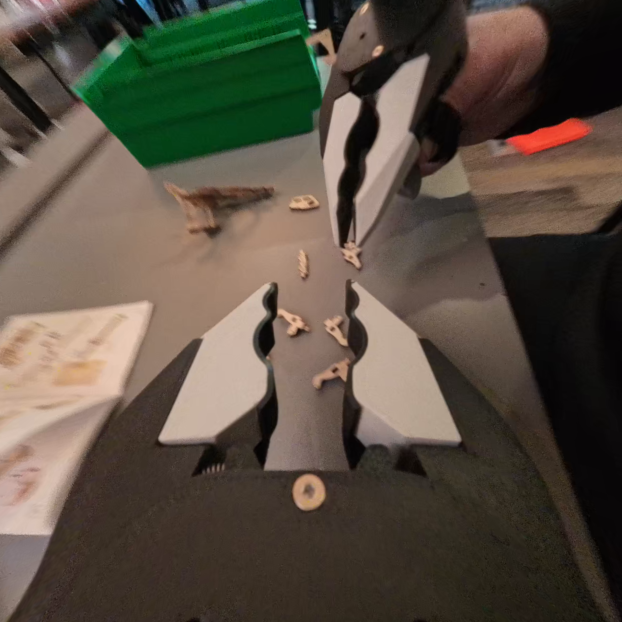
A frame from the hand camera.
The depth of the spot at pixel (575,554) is 124 millimeters.
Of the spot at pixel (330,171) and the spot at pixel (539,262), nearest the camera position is the spot at pixel (330,171).
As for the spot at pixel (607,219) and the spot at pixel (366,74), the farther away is the spot at pixel (607,219).
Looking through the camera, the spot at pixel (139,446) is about 60 millimeters away.
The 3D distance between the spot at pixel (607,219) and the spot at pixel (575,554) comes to 687 millimeters.
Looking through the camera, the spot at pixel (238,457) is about 58 millimeters away.
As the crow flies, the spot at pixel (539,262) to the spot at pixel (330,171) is 188 millimeters.
